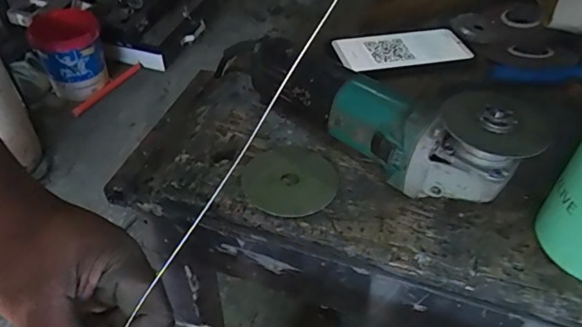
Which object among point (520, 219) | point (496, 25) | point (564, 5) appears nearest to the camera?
point (520, 219)

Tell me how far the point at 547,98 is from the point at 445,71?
11.1cm

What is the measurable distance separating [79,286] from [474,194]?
0.275m

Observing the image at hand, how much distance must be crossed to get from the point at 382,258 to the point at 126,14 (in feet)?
4.930

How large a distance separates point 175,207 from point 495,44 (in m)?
0.421

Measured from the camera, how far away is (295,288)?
425 mm

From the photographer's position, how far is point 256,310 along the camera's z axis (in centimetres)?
108.5

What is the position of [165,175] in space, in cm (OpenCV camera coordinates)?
(-11.1, 1.1, 42.5)

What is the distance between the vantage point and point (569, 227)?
1.125ft

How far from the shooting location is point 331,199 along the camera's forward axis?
1.327 ft

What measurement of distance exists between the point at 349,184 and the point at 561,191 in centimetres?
16.1

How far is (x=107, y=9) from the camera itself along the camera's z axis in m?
1.631

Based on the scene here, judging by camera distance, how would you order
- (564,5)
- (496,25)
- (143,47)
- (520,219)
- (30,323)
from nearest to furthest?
1. (30,323)
2. (520,219)
3. (564,5)
4. (496,25)
5. (143,47)

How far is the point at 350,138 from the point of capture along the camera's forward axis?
0.413m

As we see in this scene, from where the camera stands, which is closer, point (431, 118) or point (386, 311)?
point (431, 118)

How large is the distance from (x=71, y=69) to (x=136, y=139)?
28.2 cm

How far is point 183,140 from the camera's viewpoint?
45.5 centimetres

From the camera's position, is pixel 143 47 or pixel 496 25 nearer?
pixel 496 25

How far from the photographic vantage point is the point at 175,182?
41.7 cm

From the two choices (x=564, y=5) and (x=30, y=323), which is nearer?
(x=30, y=323)

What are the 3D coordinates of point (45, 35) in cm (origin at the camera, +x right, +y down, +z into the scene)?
(-73.8, -38.4, 144.6)

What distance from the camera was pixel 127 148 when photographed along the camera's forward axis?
4.887ft

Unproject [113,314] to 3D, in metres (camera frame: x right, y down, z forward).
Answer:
(-0.098, 0.084, 0.267)
